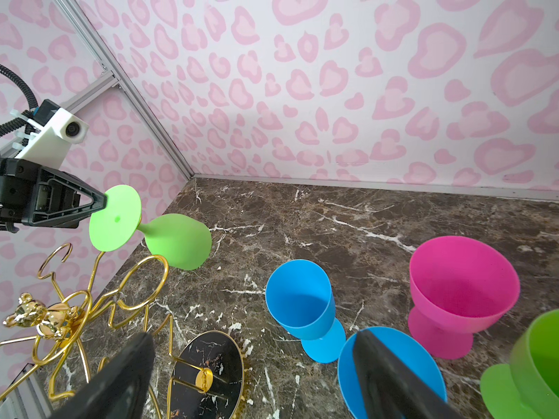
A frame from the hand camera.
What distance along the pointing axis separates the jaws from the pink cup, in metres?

approximately 0.147 m

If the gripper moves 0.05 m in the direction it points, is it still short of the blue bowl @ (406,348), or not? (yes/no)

yes

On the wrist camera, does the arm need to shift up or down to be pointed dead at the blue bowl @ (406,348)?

down

